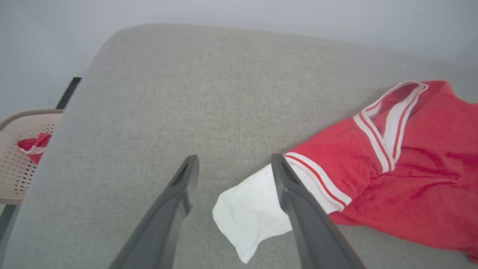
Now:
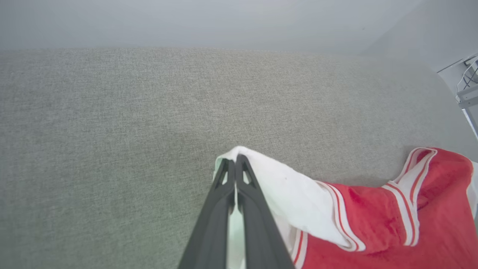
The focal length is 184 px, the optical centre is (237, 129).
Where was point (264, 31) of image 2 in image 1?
[339, 27]
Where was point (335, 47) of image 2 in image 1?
[399, 41]
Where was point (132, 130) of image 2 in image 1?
[273, 52]
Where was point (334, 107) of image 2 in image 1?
[400, 59]
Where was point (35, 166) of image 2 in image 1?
[230, 59]
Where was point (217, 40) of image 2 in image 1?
[304, 34]
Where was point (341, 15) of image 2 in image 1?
[402, 12]
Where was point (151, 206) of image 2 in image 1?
[287, 80]
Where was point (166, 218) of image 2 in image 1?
[295, 86]
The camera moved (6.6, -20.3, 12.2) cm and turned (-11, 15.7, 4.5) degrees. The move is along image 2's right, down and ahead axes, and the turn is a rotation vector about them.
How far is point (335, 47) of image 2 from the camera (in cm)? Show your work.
Match in image 1: (399, 41)
Lens distortion: too large to triangulate
Depth by eye ≈ 46.7 cm
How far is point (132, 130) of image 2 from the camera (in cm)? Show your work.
Match in image 1: (273, 52)
Lens distortion: small
Without the rotation = (273, 52) rotated by (11, -15.7, -4.5) degrees = (215, 7)
Parallax in y = 7 - 130 = -123 px
Pixels from centre = 7 - 129 = -122 px
Depth = (focal length * move down - pixels from centre * move ahead) / parallax = (184 * (-20.3) - (-122) * 12.2) / (-123) = (-3735.2 - (-1488.4)) / (-123) = -2246.8 / (-123) = 18.3 cm
